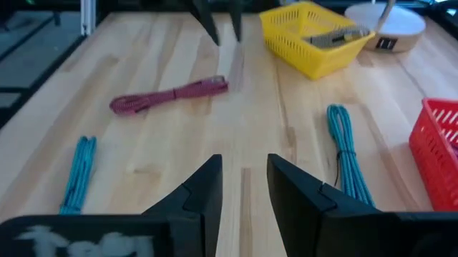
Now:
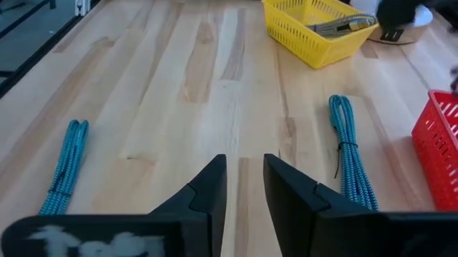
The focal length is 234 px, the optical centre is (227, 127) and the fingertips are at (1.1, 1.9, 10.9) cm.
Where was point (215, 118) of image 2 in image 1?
[217, 130]
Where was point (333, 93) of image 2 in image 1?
[330, 103]
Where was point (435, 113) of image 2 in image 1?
[429, 120]
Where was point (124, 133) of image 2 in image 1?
[131, 148]
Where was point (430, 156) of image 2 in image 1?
[427, 162]
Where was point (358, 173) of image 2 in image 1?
[357, 181]
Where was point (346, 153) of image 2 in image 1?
[345, 161]
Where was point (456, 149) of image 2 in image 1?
[449, 154]
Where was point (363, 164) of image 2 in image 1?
[362, 173]
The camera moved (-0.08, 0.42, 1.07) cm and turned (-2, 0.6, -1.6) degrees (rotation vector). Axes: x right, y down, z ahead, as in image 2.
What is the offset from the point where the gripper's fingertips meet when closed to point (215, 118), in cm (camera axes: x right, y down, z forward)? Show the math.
Match in image 1: (217, 130)
Lens distortion: small
Without the rotation = (217, 130) rotated by (2, -0.6, 1.6) degrees = (215, 122)
Disparity in y = 122 - 118 = 4 px, too small to triangulate
Depth by eye ~ 28.8 cm
Right of the camera = (x - centre x) * depth / focal length = (215 - 227) * 28.8 / 234 = -1.5 cm
Down from the camera = (y - centre y) * depth / focal length = (118 - 127) * 28.8 / 234 = -1.1 cm
From the fingertips = (right, down, depth) - fingertips = (-1.5, -1.1, 28.8) - (1.1, 1.9, 10.9) = (-2.6, -3.0, 17.9) cm
Is that point where the fingertips would close? no
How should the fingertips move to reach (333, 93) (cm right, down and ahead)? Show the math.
Match in image 1: (330, 103)
Lens distortion: small
Without the rotation = (330, 103) rotated by (2, -0.6, 1.6) degrees = (328, 98)
Disparity in x = 328 - 333 = -5 px, too small to triangulate
Depth by eye ~ 32.1 cm
Right of the camera ~ 14.7 cm
Down from the camera ~ -4.7 cm
From the fingertips = (right, down, depth) - fingertips = (14.7, -4.7, 32.1) - (1.1, 1.9, 10.9) = (13.6, -6.6, 21.2) cm
Is that point where the fingertips would close? no
